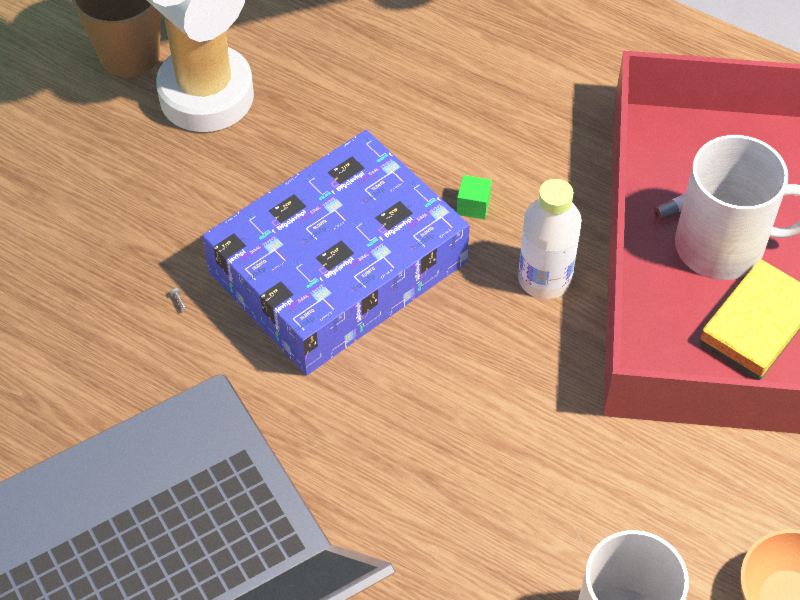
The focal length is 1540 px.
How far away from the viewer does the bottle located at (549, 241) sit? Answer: Measured from the camera, the bottle located at (549, 241) is 1.39 m away.
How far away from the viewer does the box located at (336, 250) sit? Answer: Measured from the camera, the box located at (336, 250) is 1.42 m away.
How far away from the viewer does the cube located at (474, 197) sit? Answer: Measured from the camera, the cube located at (474, 197) is 1.50 m away.
